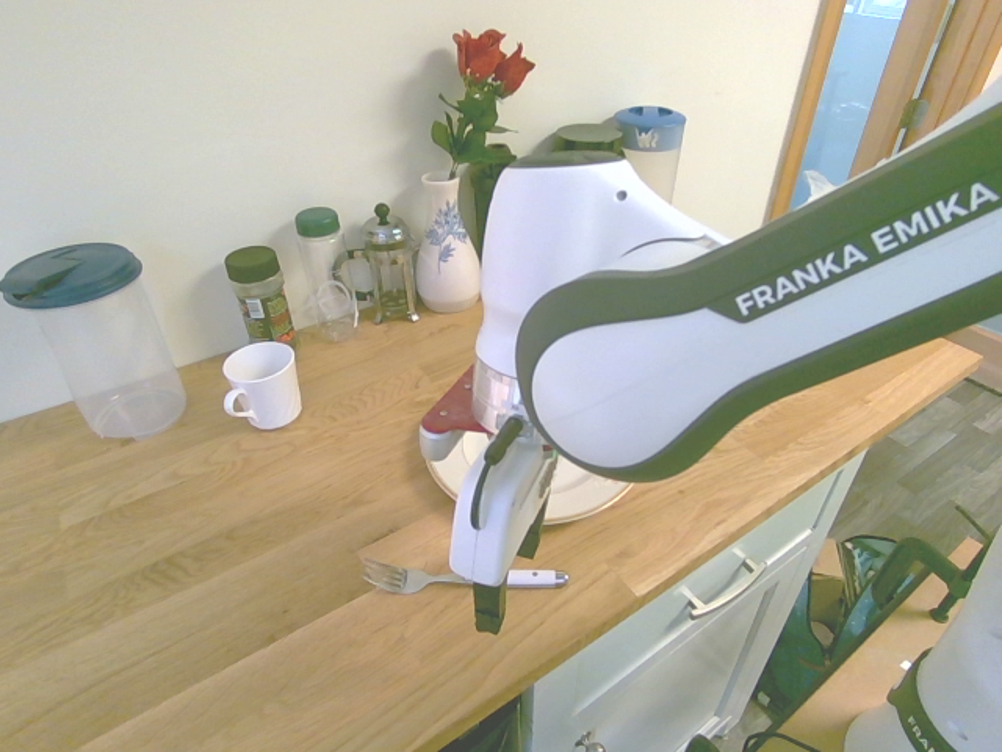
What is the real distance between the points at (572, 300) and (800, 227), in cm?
9.3
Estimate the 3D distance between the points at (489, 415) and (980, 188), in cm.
27.9
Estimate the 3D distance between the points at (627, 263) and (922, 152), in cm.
12.6
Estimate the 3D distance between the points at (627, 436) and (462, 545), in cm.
16.6
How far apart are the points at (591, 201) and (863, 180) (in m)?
0.146
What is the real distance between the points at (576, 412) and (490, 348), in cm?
13.5
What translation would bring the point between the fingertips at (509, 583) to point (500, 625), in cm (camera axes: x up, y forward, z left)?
-1.7, -4.6, 0.8
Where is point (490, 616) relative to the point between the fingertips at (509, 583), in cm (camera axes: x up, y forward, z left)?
-0.9, -4.9, 1.5
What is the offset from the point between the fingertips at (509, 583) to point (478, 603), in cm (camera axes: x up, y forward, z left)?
0.2, -5.3, 2.5
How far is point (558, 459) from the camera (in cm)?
49.4
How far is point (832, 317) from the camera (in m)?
0.221
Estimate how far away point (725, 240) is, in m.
0.341
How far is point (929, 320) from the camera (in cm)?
21.1
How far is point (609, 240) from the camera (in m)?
0.344
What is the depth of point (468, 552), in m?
0.381
